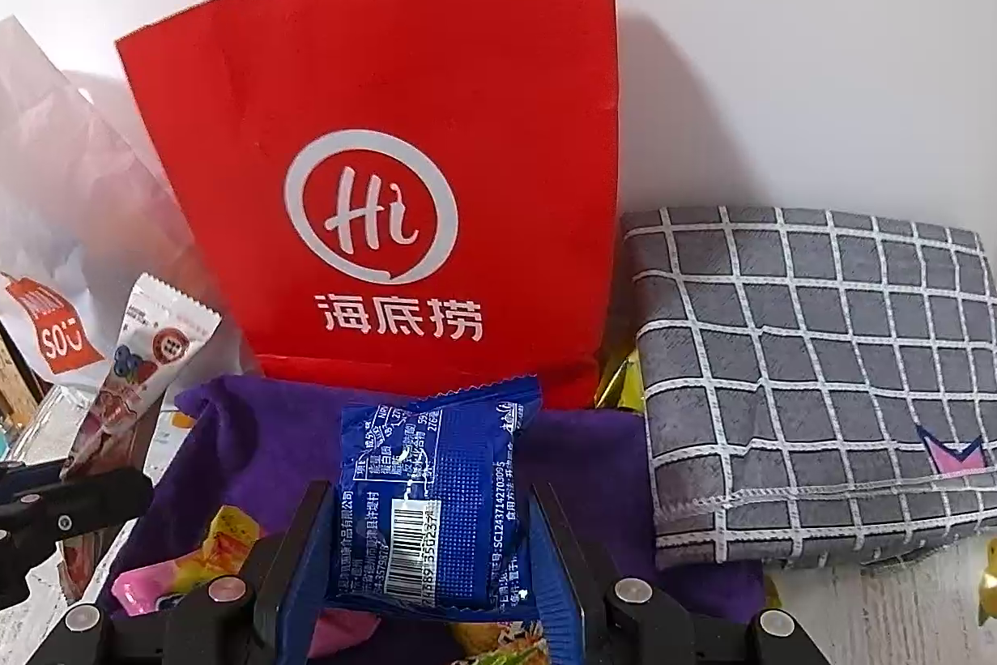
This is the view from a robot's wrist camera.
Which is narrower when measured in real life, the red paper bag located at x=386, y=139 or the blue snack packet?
The blue snack packet
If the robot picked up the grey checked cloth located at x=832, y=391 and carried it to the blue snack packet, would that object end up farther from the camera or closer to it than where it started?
Closer
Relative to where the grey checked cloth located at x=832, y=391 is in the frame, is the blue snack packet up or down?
Down
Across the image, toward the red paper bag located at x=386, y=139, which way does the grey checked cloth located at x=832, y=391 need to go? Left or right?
Left
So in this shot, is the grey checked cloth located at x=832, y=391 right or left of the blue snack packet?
Right
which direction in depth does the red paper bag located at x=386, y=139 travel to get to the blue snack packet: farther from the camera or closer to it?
Closer
